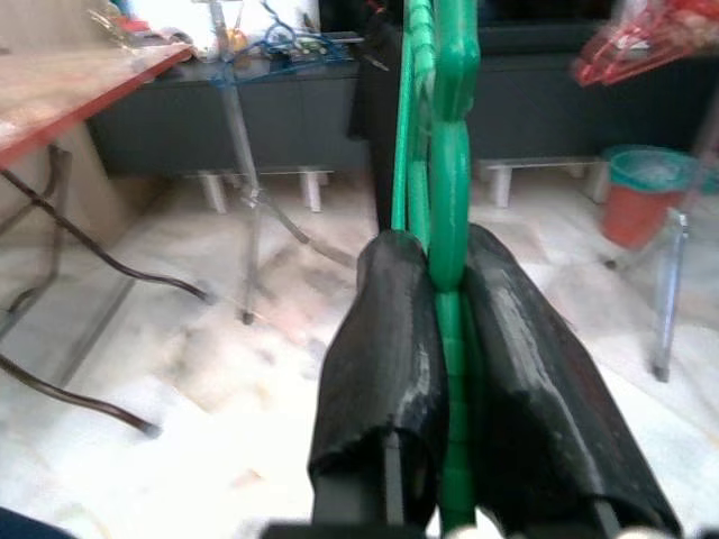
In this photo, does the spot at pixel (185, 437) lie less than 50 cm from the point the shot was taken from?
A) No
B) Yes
A
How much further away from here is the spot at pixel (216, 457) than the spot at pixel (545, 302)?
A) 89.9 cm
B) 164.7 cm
A
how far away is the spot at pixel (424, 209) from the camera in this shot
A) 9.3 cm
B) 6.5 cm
A
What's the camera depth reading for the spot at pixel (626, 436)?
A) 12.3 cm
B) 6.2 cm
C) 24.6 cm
B
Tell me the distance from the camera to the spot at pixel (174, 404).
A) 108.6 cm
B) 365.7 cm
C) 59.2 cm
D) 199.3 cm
A
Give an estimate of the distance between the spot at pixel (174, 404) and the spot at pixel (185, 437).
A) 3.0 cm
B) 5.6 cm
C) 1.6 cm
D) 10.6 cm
D
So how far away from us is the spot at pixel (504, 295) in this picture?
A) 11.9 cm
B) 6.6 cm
B
